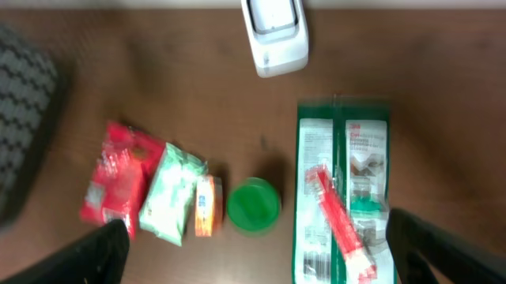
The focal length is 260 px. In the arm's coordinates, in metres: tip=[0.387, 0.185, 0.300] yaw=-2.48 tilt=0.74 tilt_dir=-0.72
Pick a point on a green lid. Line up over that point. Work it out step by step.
Green lid: at (254, 206)
Spot straight below the gripper: (285, 223)
Offset right in the image ≈ -0.034 m
Offset up in the image ≈ 0.021 m
Image right, in the arm's axes = (cos(yaw), sin(yaw)) = (cos(-2.48), sin(-2.48)) = (-0.789, -0.614)
Image up, in the arm's axes = (-sin(yaw), cos(yaw)) = (0.614, -0.789)
Move = offset right × image right + offset up × image up = -0.034 × (-0.789, -0.614) + 0.021 × (0.614, -0.789) = (0.040, 0.004) m
Goal = tip + move = (0.387, 0.185) + (0.040, 0.004) = (0.427, 0.189) m
Length of the move = √(0.040² + 0.004²) = 0.040 m
Lined up to begin with (within 0.02 m)? 0.040 ≥ 0.02, so no
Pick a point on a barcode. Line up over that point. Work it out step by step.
Barcode: at (317, 260)
Spot straight below the gripper: (285, 223)
Offset right in the image ≈ 0.044 m
Offset up in the image ≈ -0.048 m
Image right, in the arm's axes = (cos(yaw), sin(yaw)) = (cos(-2.48), sin(-2.48)) = (-0.789, -0.614)
Image up, in the arm's axes = (-sin(yaw), cos(yaw)) = (0.614, -0.789)
Move = offset right × image right + offset up × image up = 0.044 × (-0.789, -0.614) + (-0.048) × (0.614, -0.789) = (-0.064, 0.011) m
Goal = tip + move = (0.387, 0.185) + (-0.064, 0.011) = (0.323, 0.196) m
Length of the move = √((-0.064)² + 0.011²) = 0.065 m
Lined up to begin with (within 0.02 m)? 0.065 ≥ 0.02, so no
